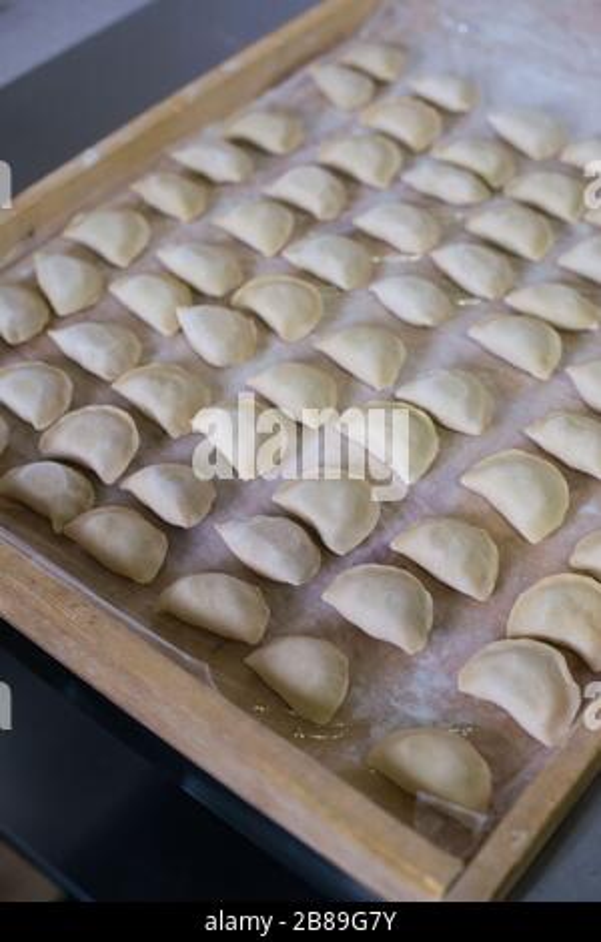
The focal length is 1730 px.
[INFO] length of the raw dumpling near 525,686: 6 centimetres
